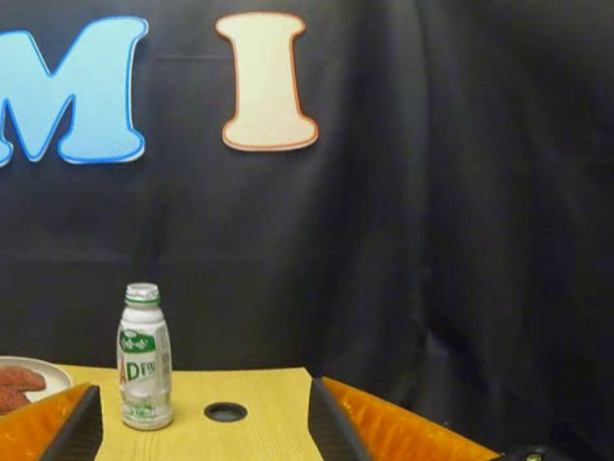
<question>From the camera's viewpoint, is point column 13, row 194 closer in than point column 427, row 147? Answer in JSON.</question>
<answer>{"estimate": true}</answer>
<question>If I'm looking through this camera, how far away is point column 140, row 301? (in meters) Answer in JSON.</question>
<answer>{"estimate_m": 0.406}</answer>
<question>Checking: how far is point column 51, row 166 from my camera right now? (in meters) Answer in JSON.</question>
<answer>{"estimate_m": 0.590}</answer>
